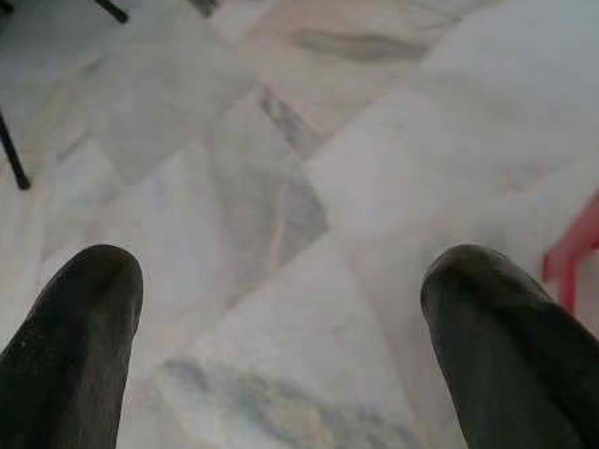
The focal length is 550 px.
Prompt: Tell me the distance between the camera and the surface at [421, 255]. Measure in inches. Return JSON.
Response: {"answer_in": 29.0}

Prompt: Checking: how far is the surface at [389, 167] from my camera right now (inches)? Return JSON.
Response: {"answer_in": 31.9}

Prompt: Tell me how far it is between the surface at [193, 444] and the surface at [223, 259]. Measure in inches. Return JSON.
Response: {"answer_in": 10.4}

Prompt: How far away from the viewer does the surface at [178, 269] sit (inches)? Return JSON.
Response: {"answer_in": 32.3}

